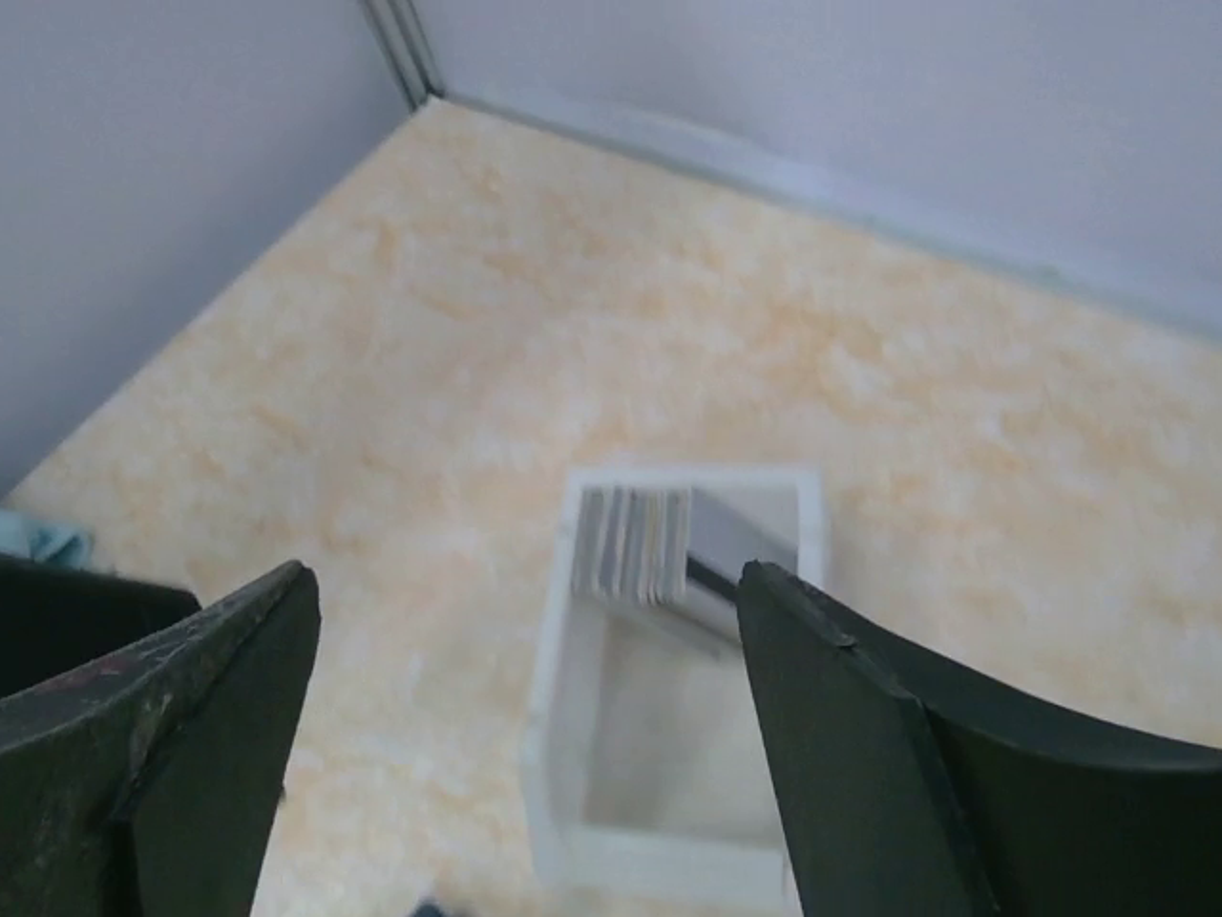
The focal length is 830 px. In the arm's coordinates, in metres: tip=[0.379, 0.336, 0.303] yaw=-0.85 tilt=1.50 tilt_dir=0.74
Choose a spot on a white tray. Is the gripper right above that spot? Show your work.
White tray: at (652, 810)
Where the gripper would land: (675, 845)
Error right in the picture ≈ -0.014 m
Error up in the picture ≈ 0.024 m
Picture right, in the arm's axes = (cos(yaw), sin(yaw)) = (cos(-0.85), sin(-0.85)) = (0.660, -0.751)
Picture up, in the arm's axes = (-sin(yaw), cos(yaw)) = (0.751, 0.660)
Move = error right × picture right + error up × picture up = -0.014 × (0.660, -0.751) + 0.024 × (0.751, 0.660) = (0.009, 0.026) m
Goal = tip + move = (0.379, 0.336) + (0.009, 0.026) = (0.388, 0.362) m
Length of the move = √(0.009² + 0.026²) = 0.028 m
Lined up (within 0.02 m)? 0.028 ≥ 0.02, so no
